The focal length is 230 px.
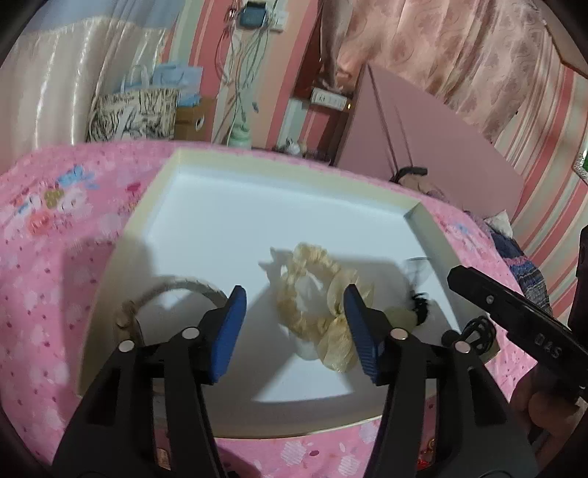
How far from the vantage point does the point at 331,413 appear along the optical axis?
0.106m

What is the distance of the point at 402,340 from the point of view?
71 mm

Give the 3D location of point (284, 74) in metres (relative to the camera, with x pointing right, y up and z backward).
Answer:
(-0.034, 0.624, -0.720)

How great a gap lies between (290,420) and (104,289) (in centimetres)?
12.7

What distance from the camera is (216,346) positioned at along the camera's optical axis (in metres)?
0.073

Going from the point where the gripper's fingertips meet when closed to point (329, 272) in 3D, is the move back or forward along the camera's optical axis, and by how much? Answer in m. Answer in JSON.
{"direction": "forward", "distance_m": 0.038}

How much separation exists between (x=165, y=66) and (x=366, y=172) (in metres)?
0.936

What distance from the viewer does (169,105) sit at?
17.45 inches

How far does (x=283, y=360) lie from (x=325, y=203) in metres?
0.186

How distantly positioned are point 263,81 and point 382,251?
817 millimetres

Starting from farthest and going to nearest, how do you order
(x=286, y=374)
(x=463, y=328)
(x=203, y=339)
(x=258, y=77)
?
(x=258, y=77)
(x=463, y=328)
(x=286, y=374)
(x=203, y=339)

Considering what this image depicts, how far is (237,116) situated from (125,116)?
51.3 centimetres

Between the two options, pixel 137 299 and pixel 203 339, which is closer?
pixel 203 339

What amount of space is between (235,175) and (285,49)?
0.755 m

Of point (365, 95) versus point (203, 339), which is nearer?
point (203, 339)

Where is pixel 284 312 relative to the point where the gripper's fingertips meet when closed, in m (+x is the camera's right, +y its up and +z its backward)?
(-0.006, -0.016, -0.014)

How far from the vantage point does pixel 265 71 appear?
2.299 ft

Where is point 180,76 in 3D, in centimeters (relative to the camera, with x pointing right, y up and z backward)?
(-40.5, 57.0, -58.9)

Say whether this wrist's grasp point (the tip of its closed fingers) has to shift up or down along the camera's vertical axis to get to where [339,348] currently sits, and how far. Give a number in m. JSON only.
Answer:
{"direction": "down", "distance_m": 0.034}

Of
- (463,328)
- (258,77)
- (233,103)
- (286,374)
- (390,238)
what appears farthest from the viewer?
(233,103)

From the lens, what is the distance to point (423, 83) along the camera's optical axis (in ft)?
2.448

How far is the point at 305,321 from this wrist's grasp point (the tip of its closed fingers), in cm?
2.3

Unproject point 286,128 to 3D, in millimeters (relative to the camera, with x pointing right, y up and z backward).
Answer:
(-30, 450, -887)

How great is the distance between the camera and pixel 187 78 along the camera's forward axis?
616 mm

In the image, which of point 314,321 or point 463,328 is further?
point 463,328

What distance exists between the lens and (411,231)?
287 millimetres

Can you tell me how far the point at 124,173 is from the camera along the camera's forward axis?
0.655 ft
